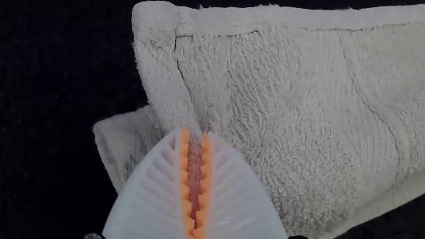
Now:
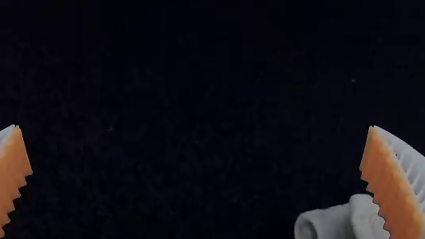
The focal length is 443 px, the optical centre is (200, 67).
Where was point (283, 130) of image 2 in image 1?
[75, 19]
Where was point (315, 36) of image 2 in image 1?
out of view
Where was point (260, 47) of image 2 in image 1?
out of view
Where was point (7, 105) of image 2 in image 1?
out of view
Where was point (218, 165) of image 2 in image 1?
out of view
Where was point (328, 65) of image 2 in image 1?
out of view
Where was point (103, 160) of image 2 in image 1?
out of view
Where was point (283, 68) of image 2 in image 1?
out of view
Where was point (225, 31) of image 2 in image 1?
out of view
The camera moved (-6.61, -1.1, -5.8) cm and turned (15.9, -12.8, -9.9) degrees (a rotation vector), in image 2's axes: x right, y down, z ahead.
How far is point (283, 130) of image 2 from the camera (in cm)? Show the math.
Same point in image 1: (75, 19)
Lens distortion: too large to triangulate
Depth by eye ≈ 26.9 cm
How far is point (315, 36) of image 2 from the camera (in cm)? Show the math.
Same point in image 1: out of view, so can't triangulate
Depth by eye ≈ 32.4 cm
